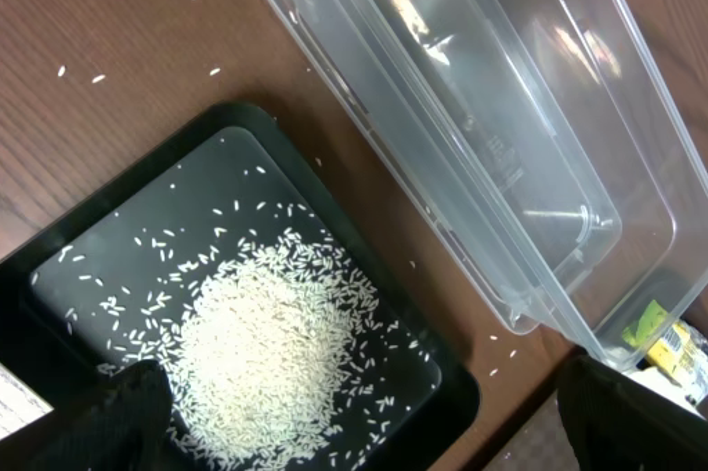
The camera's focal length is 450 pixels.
Q: In gripper-forward terms, how far away is the black tray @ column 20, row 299 from the tips? Answer in a sentence.
A: Depth-wise, along the approach, the black tray lies in front of the fingers by 13.9 centimetres.
Q: Where does the black tray sit laterally compared with the fingertips? Answer in a sentence.
A: Compared with the fingertips, the black tray sits off to the side by 19.5 centimetres to the left.
